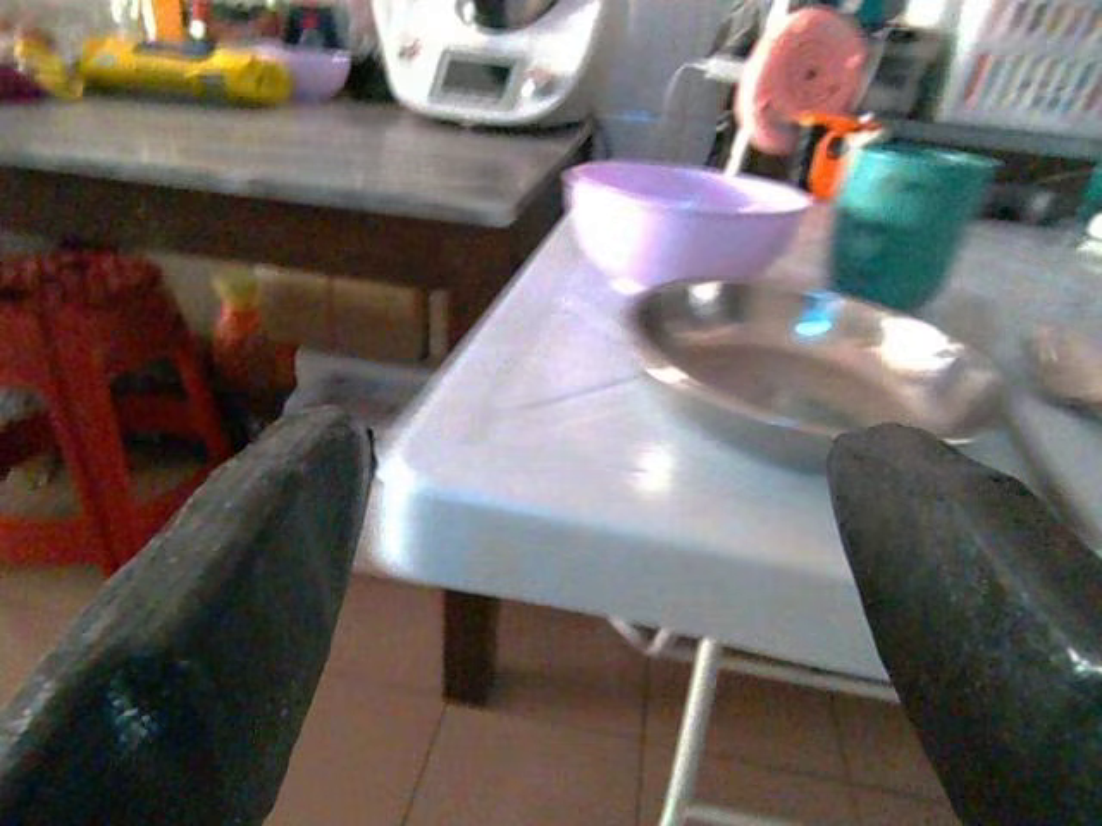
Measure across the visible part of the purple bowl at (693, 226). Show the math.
Physical size ≈ 13.7 cm
Endpoints: (572, 226), (796, 226)
Apparent size = 796 − 572 = 224 px
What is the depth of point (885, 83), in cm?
84.3
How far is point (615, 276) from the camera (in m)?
0.443
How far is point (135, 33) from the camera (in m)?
1.213
